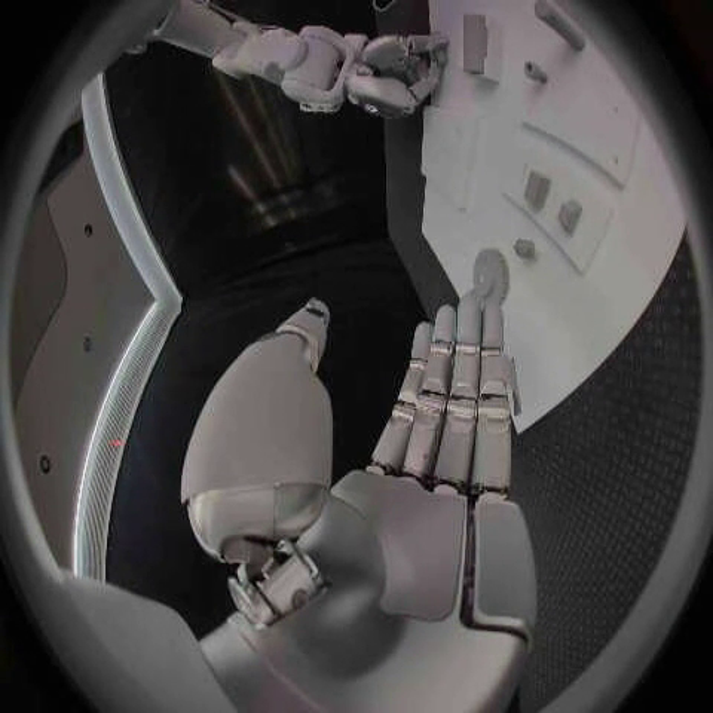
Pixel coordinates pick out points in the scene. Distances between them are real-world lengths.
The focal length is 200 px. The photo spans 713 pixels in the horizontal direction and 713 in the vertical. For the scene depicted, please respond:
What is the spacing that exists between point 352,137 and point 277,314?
36.42 inches

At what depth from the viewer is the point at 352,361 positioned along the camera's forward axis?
3.125 feet

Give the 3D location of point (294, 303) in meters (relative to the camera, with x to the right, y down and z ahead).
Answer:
(-0.379, -0.258, 1.166)

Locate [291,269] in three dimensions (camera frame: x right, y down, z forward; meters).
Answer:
(-0.470, -0.500, 1.346)

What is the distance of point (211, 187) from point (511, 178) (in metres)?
1.470

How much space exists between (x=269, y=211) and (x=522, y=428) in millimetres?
1454

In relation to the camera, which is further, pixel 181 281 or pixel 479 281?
pixel 181 281

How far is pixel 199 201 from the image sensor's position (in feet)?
3.016

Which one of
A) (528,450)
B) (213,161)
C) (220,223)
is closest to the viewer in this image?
(528,450)

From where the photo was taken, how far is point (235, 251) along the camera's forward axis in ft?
4.103

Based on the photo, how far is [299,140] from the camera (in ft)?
2.703

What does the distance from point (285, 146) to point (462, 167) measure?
3.541 feet

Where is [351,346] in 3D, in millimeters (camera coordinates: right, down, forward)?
(-32, -41, 992)

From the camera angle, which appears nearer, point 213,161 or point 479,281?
point 479,281

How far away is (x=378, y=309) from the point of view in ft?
3.558

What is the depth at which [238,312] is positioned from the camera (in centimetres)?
120.8

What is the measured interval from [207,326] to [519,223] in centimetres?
162.1

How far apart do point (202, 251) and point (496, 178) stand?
1.731 m

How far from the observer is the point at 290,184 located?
1.009 metres

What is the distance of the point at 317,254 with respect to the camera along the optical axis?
1.393 metres

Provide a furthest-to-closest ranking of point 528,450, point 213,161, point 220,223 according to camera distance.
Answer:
1. point 220,223
2. point 213,161
3. point 528,450

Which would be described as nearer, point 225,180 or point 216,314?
point 225,180

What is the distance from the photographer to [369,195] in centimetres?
112.1
